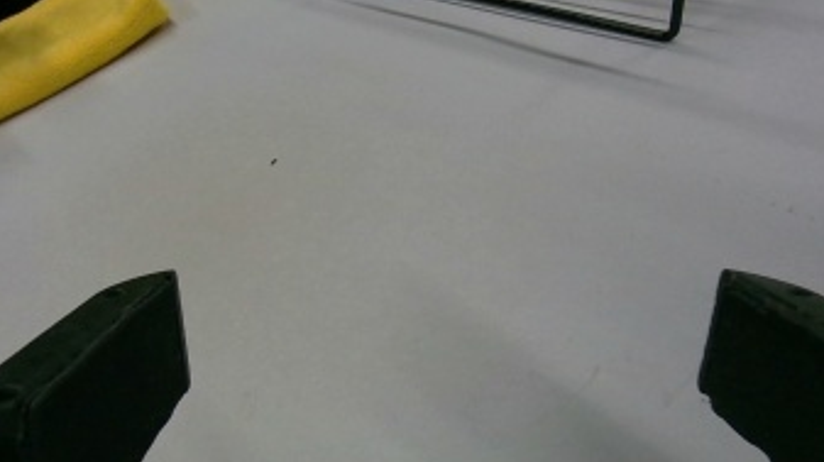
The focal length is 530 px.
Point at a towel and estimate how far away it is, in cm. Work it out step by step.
Pixel: (18, 62)
Endpoints: (6, 20), (48, 95)
Size in pixels = √((48 − 6)² + (95 − 20)²) = 86 px
Actual size ≈ 5.8 cm
Distance from the camera = focal length × actual size / size in pixels = 530 × 5.8 / 86 = 35.7 cm
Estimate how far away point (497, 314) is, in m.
0.166
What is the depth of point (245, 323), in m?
0.191
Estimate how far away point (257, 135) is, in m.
0.265
